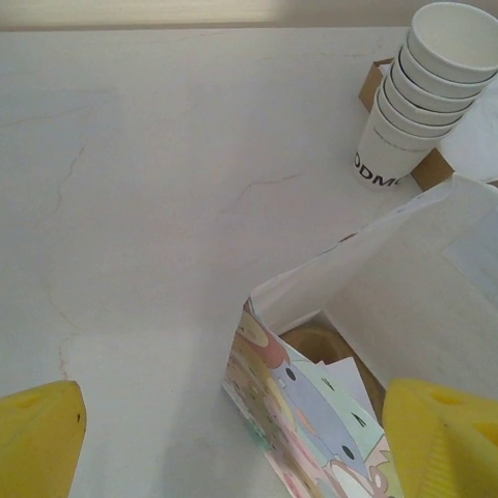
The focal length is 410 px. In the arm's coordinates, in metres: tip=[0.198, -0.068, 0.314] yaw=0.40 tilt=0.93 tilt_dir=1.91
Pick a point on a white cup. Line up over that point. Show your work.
White cup: at (459, 42)
Spot straight below the gripper: (207, 446)
Offset right in the image ≈ 0.204 m
Offset up in the image ≈ 0.303 m
Image right, in the arm's axes = (cos(yaw), sin(yaw)) = (cos(0.40), sin(0.40)) = (0.921, 0.389)
Image up, in the arm's axes = (-sin(yaw), cos(yaw)) = (-0.389, 0.921)
Move = offset right × image right + offset up × image up = 0.204 × (0.921, 0.389) + 0.303 × (-0.389, 0.921) = (0.070, 0.358) m
Target = tip + move = (0.198, -0.068) + (0.070, 0.358) = (0.268, 0.290) m
Distance to move = √(0.070² + 0.358²) = 0.365 m
Lined up to begin with (within 0.02 m)? 0.365 ≥ 0.02, so no
